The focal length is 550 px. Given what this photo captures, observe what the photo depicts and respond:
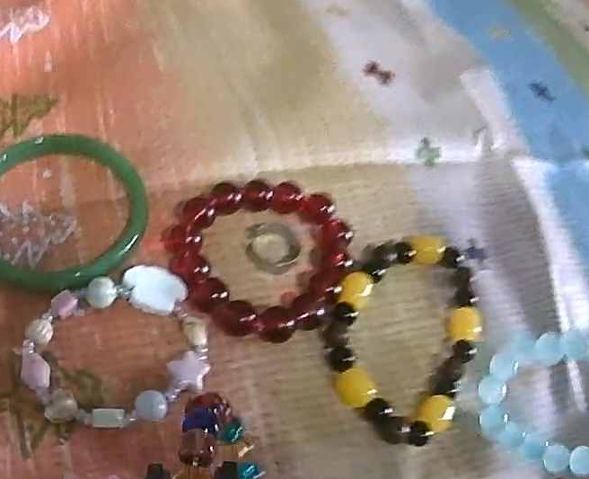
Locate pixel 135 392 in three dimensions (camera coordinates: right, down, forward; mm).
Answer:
(-53, 50, 173)

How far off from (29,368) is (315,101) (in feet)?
0.602

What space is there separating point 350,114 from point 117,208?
0.127 meters

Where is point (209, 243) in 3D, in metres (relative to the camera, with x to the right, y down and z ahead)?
(-0.032, 0.001, 0.211)

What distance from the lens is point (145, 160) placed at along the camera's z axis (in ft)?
0.741

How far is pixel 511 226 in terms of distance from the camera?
0.266 m

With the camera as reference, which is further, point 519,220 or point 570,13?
point 570,13

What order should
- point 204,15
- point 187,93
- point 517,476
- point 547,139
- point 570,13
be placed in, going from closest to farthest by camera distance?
1. point 517,476
2. point 187,93
3. point 204,15
4. point 547,139
5. point 570,13

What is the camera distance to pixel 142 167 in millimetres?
223

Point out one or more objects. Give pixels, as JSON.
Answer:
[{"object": "dark red bead bracelet", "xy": [258, 259]}, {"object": "multicoloured glass-bead bracelet", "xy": [213, 447]}, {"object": "green bangle", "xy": [56, 214]}, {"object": "pastel stone bracelet", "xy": [114, 353]}, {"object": "yellow-and-black bead bracelet", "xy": [406, 340]}]

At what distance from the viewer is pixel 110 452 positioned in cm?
15.8

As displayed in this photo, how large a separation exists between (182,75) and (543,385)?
0.220 m

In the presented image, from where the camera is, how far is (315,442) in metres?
0.180

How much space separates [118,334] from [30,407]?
4.0cm

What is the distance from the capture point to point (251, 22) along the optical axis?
0.983 ft

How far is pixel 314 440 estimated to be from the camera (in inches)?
7.11

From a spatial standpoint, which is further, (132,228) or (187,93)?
(187,93)

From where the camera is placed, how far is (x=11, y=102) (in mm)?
226
